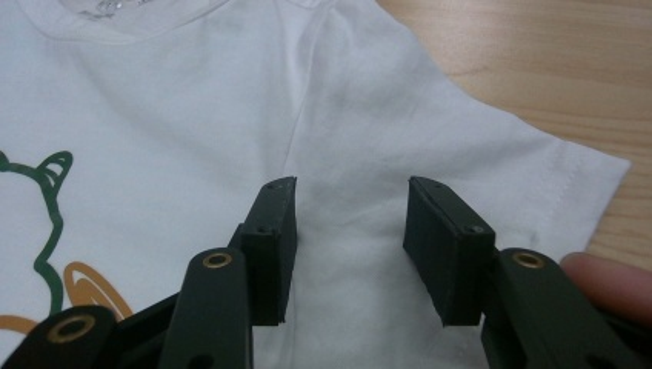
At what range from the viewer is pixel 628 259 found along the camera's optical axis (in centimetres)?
10.4

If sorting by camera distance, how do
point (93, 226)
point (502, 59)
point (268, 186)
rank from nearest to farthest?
point (268, 186) < point (93, 226) < point (502, 59)

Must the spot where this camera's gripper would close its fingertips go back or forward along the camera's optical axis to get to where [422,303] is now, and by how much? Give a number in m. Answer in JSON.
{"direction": "back", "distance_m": 0.019}

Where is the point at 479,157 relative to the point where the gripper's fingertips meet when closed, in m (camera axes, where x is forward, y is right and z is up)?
(0.008, 0.046, 0.016)

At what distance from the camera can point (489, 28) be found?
6.09 inches

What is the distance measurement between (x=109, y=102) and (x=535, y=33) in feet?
0.647

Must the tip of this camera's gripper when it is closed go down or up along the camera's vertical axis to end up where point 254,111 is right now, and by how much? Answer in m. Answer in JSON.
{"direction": "up", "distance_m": 0.038}

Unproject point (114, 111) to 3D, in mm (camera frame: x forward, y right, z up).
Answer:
(151, -96, 33)

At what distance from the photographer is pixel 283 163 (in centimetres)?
11.9

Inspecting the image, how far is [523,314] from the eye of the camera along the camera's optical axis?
0.055 metres

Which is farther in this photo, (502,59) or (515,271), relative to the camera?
(502,59)

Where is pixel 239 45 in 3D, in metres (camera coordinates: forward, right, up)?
(0.161, -0.042, 0.067)

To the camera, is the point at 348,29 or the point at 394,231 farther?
the point at 348,29

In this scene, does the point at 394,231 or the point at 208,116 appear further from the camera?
the point at 208,116

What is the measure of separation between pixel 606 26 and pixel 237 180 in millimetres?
175

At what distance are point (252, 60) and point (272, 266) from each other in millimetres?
114

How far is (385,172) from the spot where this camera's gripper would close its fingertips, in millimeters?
16

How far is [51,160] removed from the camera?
14.4 cm

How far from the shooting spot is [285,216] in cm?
8.0

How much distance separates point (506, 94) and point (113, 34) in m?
0.188

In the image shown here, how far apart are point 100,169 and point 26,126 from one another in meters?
0.046

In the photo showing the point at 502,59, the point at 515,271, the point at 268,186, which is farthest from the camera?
the point at 502,59

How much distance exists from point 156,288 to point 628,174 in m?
0.161

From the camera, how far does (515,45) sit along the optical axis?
5.83 inches

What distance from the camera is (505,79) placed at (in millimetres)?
140

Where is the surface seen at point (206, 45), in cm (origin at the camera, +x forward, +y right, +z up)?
(16.1, -5.7, 6.7)

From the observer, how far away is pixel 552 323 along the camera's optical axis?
52 millimetres
